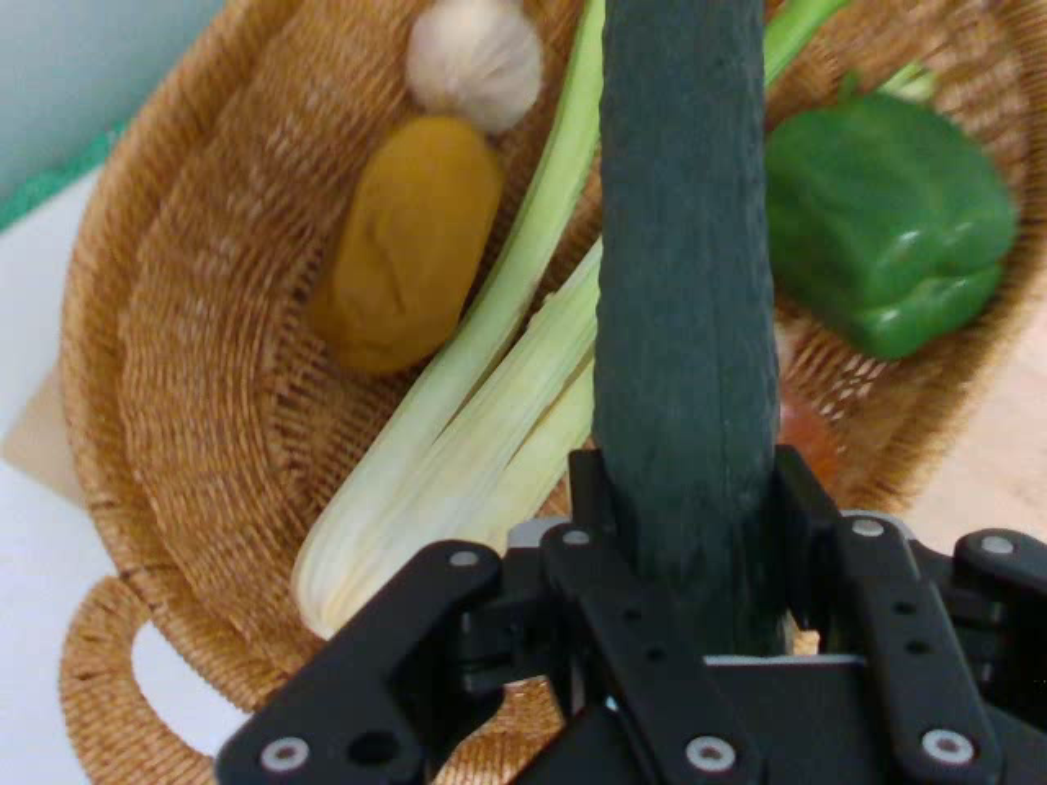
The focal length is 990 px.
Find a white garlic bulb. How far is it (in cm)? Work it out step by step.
Position in the image: (475, 56)
Edges: (408, 67), (540, 67)
Span in pixels = 540 - 408 = 132 px
Physical span ~ 4.7 cm
Depth = focal length * physical span / span in pixels = 990 * 4.7 / 132 = 35.2 cm
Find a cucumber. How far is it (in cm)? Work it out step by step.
Position in the image: (684, 339)
Edges: (598, 329), (770, 325)
Span in pixels = sqrt((770 - 598)**2 + (329 - 325)**2) = 172 px
Physical span ~ 3.2 cm
Depth = focal length * physical span / span in pixels = 990 * 3.2 / 172 = 18.4 cm
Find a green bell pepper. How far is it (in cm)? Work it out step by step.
Position in the image: (892, 213)
Edges: (775, 131), (987, 303)
Span in pixels = sqrt((987 - 775)**2 + (303 - 131)**2) = 273 px
Physical span ~ 8.9 cm
Depth = focal length * physical span / span in pixels = 990 * 8.9 / 273 = 32.3 cm
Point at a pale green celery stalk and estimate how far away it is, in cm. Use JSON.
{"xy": [496, 314], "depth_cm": 34.5}
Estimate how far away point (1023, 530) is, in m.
0.391
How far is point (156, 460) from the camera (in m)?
0.330
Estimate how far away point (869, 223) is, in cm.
30.4
